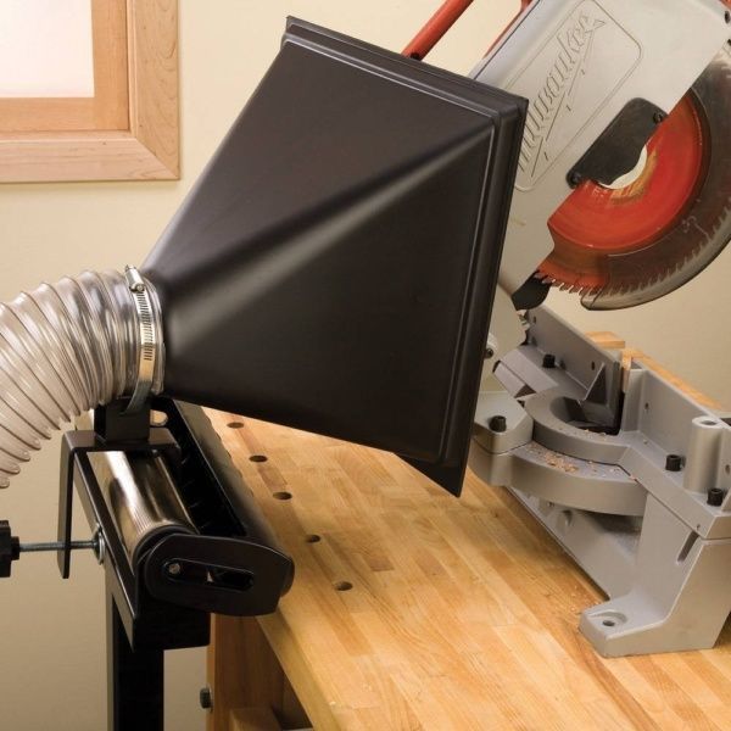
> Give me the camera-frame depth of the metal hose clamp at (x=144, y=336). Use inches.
Around 62.8 inches
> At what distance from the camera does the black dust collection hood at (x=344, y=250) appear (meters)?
Around 1.595 meters
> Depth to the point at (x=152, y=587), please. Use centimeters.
Around 157.2 centimeters
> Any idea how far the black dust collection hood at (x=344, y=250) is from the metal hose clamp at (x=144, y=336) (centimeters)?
Around 16.9 centimeters
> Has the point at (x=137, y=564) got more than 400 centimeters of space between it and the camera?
No
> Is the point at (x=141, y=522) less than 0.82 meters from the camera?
No
